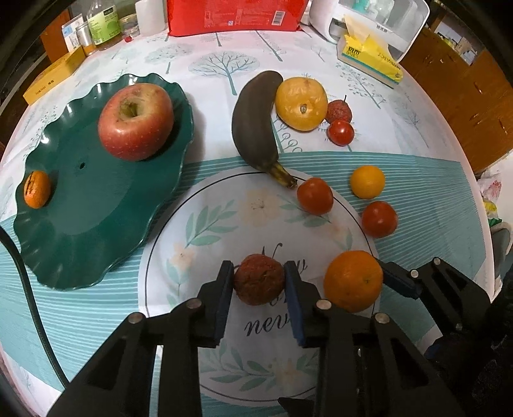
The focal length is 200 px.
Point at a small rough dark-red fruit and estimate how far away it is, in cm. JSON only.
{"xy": [259, 278], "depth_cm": 10.4}
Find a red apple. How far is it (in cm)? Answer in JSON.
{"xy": [136, 122], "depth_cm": 10.6}
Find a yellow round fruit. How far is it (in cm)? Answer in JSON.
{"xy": [301, 102], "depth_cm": 15.0}
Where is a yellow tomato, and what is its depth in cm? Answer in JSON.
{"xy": [367, 181], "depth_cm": 14.9}
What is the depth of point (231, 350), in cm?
12.0
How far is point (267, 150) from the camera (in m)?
0.147
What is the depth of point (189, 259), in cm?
13.6
